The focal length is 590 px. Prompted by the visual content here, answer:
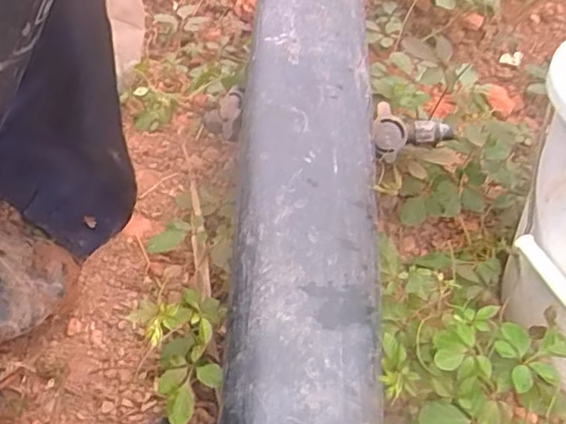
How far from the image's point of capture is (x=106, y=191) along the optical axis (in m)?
0.52

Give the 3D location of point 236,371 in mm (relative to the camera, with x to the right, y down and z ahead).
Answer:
(-27, 92, 341)

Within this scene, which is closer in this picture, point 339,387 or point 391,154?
point 339,387

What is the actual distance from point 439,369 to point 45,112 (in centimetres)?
38.4

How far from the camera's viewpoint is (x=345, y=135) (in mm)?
437

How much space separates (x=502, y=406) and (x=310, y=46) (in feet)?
0.98

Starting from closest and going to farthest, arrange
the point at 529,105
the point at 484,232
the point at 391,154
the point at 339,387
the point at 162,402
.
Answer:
the point at 339,387
the point at 162,402
the point at 391,154
the point at 484,232
the point at 529,105

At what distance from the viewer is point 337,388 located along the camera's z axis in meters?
0.34

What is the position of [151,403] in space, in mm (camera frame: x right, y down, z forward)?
(-95, 139, 427)

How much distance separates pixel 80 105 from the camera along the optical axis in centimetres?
45.9

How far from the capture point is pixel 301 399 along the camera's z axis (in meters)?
0.33

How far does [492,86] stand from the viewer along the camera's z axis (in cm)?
79.2

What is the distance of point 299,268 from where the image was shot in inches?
14.62

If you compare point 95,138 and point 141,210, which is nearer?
point 95,138

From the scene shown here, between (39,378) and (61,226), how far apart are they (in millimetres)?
140

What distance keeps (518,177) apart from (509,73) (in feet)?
0.69

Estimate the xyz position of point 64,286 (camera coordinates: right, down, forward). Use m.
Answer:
(-0.168, 0.057, 0.452)

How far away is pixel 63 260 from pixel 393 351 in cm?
26.2

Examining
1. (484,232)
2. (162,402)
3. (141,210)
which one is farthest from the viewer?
(484,232)

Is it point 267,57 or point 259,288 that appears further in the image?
point 267,57

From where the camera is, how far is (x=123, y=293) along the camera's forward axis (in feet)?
1.60

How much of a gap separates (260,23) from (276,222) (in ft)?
0.62

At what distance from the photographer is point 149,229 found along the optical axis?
53.8 centimetres
